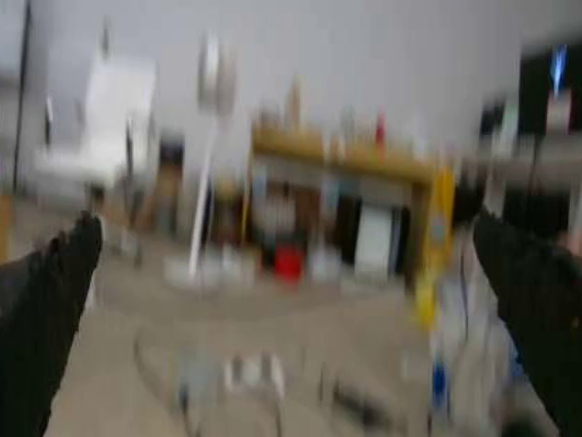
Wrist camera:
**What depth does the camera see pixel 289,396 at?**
From the viewpoint of this photo, pixel 289,396 is 60.5 in away.

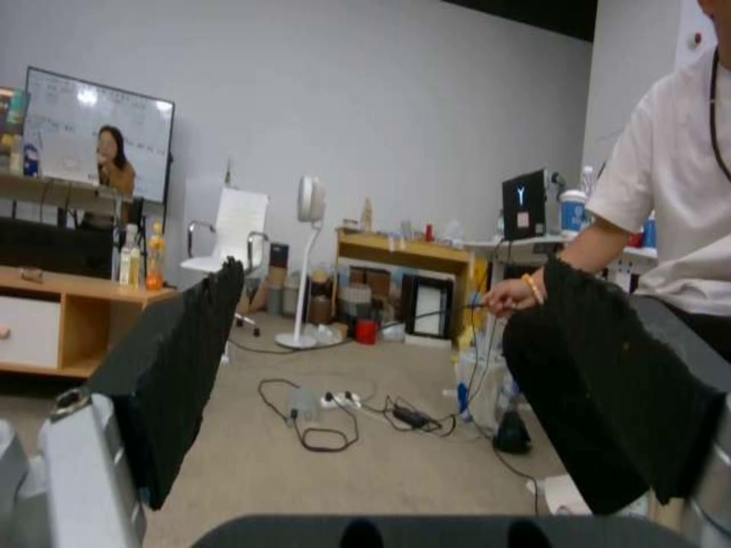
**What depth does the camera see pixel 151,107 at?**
From the viewpoint of this photo, pixel 151,107 is 160.8 in away.

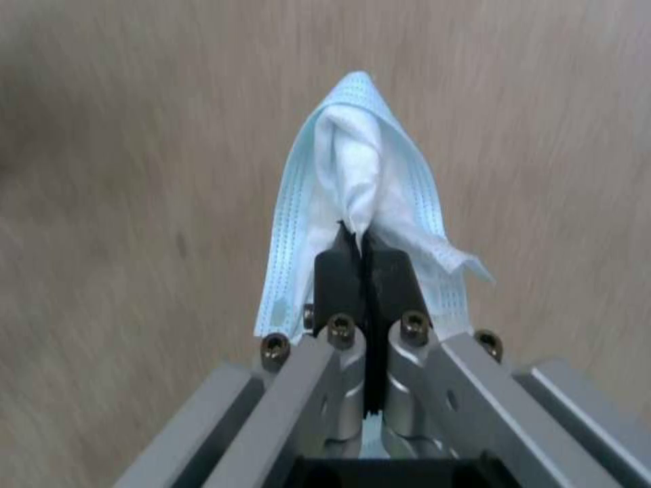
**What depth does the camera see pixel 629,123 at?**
From the viewpoint of this photo, pixel 629,123 is 11.9 in away.

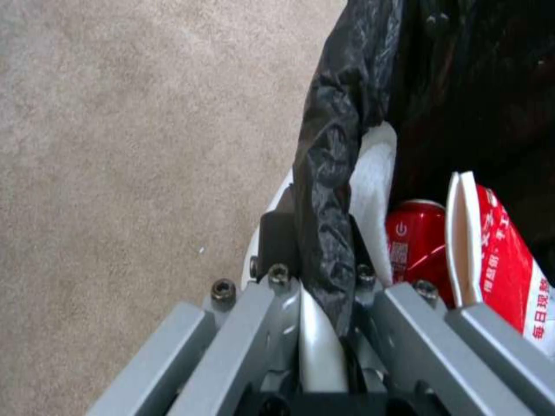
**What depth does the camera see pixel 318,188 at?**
From the viewpoint of this photo, pixel 318,188 is 3.6 in away.

